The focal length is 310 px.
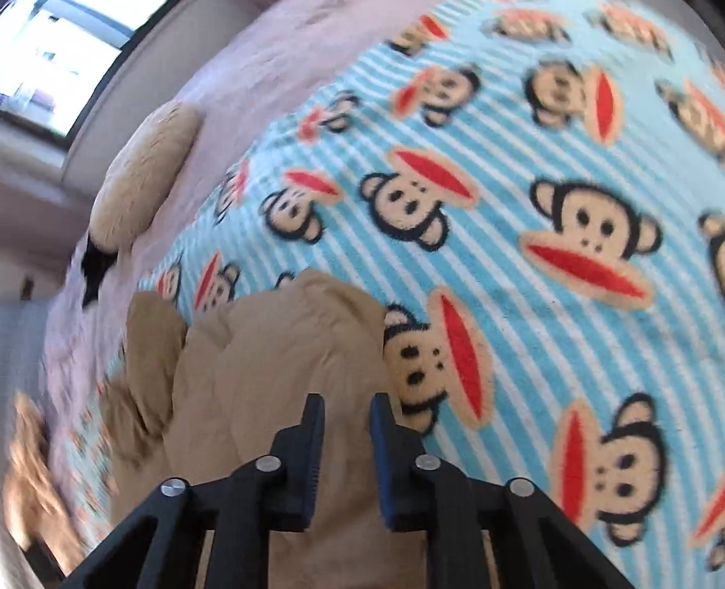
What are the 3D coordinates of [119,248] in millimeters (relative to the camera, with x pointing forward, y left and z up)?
(509, 507, 113)

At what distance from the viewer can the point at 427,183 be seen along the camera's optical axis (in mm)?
200

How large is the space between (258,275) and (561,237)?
230mm

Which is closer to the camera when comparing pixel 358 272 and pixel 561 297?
pixel 561 297

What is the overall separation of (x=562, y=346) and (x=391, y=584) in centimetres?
14.3

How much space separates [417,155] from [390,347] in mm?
137

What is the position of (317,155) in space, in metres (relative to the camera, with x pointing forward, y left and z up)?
(0.265, 0.039, 0.129)

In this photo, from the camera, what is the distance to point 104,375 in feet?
1.32

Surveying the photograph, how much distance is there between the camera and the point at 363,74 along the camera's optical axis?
277 mm

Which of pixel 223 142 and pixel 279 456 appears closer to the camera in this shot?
pixel 279 456

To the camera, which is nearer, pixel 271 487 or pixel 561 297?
pixel 271 487

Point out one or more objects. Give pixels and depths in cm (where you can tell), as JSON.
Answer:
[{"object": "blanket", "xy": [531, 206], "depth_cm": 15.9}, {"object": "window", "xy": [37, 44]}]

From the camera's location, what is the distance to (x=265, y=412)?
15.8cm

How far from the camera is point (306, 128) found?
289 mm

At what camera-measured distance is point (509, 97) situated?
0.17 metres

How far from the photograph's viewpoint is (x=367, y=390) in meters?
0.14

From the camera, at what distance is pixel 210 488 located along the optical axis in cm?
6.5

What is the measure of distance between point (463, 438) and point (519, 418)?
32 mm
